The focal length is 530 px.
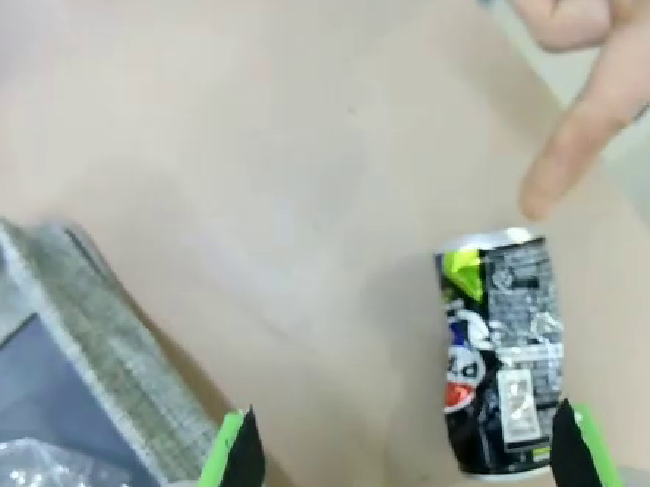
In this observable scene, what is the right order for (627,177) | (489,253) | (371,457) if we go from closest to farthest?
(489,253) < (371,457) < (627,177)

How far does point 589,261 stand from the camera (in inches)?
10.26

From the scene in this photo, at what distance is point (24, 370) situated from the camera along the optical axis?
0.263 meters

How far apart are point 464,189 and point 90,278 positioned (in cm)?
19.2

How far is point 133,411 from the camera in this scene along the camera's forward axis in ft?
0.661

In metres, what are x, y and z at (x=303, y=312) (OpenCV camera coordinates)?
(-0.011, 0.034, 0.265)

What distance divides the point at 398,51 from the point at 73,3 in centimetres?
19.9

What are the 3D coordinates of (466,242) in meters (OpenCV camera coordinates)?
(0.061, -0.001, 0.227)

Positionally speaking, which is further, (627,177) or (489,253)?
(627,177)

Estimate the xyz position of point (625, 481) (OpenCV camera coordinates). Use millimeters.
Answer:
(62, 49, 92)

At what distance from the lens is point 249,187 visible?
0.889 ft

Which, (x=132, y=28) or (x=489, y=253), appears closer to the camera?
(x=489, y=253)

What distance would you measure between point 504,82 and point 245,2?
0.148 metres

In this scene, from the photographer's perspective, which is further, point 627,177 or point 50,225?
point 627,177

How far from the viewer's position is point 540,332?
22.0 centimetres

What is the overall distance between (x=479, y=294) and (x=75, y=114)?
23.5 cm

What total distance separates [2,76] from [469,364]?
0.315 m

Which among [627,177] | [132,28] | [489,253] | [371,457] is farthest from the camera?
[627,177]

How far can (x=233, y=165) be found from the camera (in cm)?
27.2

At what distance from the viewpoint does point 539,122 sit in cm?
26.7

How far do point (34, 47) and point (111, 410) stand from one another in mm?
228

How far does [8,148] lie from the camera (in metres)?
0.279

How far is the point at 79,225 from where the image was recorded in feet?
0.898
